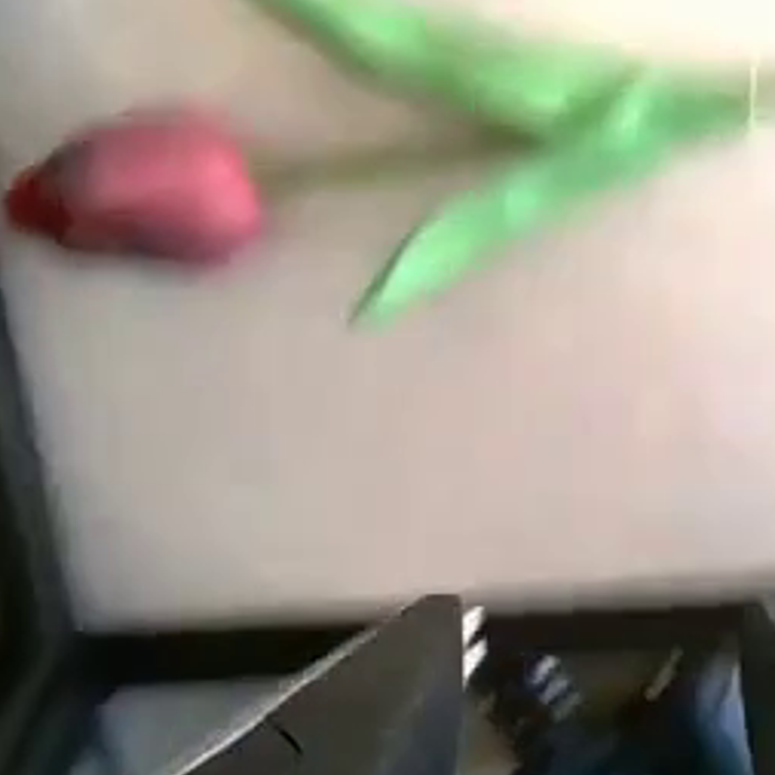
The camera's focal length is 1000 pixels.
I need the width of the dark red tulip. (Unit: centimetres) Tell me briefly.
3.1 cm or so.
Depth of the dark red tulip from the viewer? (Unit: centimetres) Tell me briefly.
Approximately 19.9 cm.
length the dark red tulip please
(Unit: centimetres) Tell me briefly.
Around 5.1 cm, longest side.
